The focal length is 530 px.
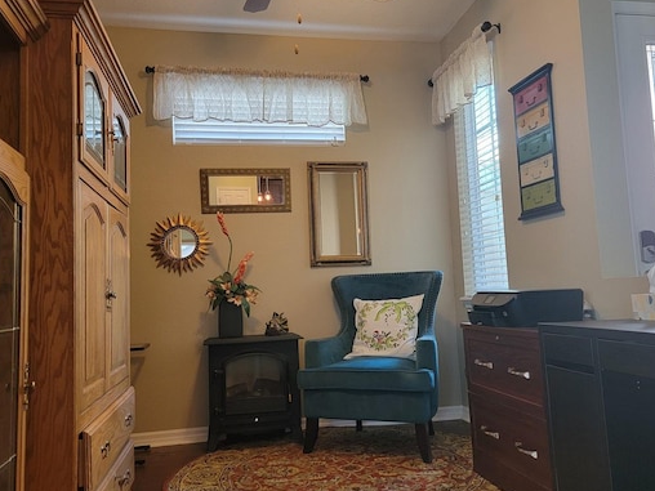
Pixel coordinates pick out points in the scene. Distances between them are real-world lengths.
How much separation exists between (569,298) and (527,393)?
51 cm

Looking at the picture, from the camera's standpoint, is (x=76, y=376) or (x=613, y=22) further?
(x=613, y=22)

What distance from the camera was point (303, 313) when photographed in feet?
12.2

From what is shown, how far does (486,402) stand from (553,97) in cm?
152

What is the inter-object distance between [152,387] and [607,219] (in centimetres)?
285

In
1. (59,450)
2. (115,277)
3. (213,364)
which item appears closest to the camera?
(59,450)

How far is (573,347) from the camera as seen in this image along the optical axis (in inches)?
72.8

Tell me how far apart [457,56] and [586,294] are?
1886 mm

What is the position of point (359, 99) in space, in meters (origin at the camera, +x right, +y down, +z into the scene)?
(0.23, -1.08, 3.90)

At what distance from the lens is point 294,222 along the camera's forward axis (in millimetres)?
3773

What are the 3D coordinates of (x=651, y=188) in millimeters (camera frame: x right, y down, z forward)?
(1493, -263, 2459)

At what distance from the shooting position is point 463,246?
3.82 meters

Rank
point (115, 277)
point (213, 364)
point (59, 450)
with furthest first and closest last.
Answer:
point (213, 364) → point (115, 277) → point (59, 450)

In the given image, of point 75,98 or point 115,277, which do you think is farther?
point 115,277

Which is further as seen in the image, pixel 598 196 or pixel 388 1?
pixel 388 1

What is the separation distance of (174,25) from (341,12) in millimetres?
1165

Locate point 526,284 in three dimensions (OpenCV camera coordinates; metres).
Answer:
(1.11, 0.21, 2.98)

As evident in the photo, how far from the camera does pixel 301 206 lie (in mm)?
3784

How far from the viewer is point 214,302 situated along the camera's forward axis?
3.46 m

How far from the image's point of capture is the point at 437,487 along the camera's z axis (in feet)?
8.28

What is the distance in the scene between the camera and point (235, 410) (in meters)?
3.27

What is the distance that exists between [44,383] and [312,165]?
2.50m

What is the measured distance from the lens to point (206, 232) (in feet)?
11.9
